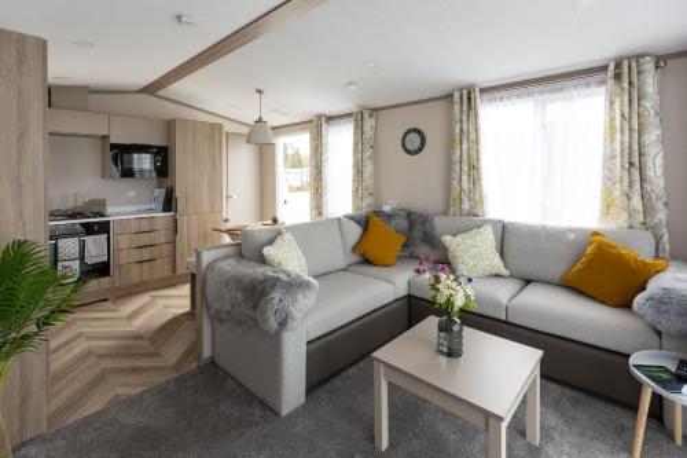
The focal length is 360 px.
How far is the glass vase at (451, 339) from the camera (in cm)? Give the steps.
Opposite edges: (449, 316), (449, 357)
Actual size ≈ 20.7 cm
Apparent size = 357 - 316 = 41 px
Depth = focal length × actual size / apparent size = 360 × 20.7 / 41 = 181.8 cm
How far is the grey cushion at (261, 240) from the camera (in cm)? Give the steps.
Opposite edges: (241, 232), (280, 232)
Actual size ≈ 30.1 cm
Apparent size = 280 - 241 = 39 px
Depth = focal length × actual size / apparent size = 360 × 30.1 / 39 = 277.8 cm
